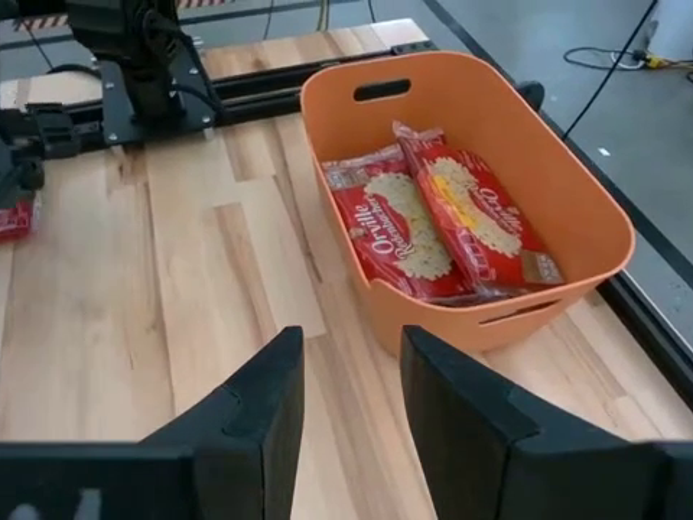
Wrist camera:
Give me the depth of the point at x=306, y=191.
504 millimeters
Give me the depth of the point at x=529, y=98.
567 millimeters
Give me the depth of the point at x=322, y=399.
368 millimeters
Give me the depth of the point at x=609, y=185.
1814 millimeters
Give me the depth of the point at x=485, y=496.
68 millimeters
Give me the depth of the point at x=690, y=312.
1485 millimeters
